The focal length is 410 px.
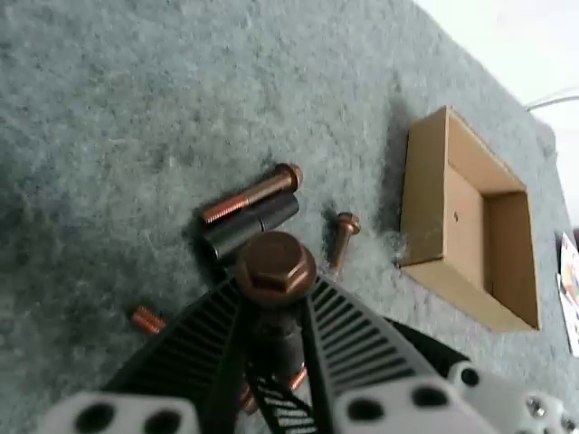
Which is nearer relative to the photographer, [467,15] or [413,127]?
[413,127]

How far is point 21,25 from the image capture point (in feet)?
0.595

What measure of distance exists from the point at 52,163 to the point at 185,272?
0.075 m

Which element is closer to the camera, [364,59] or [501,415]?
[501,415]

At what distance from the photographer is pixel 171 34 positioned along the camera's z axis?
0.234 m

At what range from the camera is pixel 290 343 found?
12.2 centimetres

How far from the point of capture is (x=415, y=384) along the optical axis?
0.077m

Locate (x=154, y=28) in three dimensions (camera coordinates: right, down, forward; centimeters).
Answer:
(-7.4, -10.6, 22.8)

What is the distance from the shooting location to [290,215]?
0.238 meters

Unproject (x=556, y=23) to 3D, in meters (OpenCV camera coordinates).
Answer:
(0.338, -0.244, 0.510)

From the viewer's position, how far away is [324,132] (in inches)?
11.72

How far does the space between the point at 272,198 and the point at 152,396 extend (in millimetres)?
161

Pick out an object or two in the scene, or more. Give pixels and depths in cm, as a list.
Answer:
- bolt [273, 268]: 10.8 cm

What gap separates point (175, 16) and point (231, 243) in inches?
5.56

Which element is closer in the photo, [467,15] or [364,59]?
[364,59]

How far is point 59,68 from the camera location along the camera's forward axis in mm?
187

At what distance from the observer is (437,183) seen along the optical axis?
1.035 feet

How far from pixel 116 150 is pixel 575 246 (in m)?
0.653
